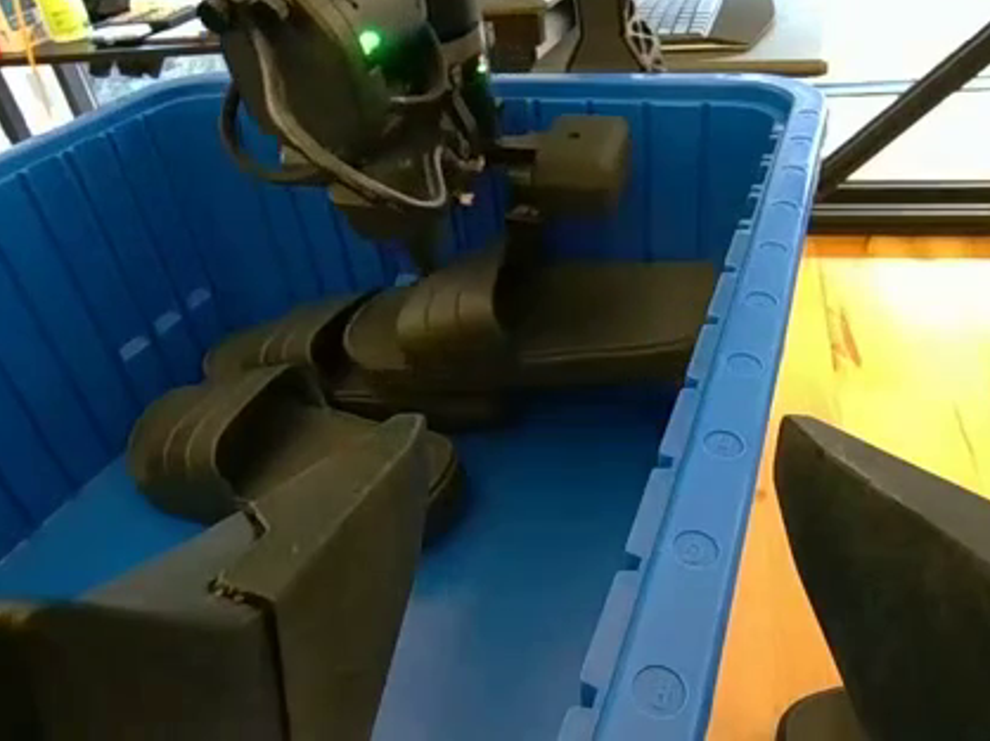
The left-right offset of the black slide at pixel (614, 327) with respect to the end effector is 2.8 centimetres right.
The remaining forward travel before the fingers are even with the black slide at pixel (614, 327) is 23.5 centimetres.
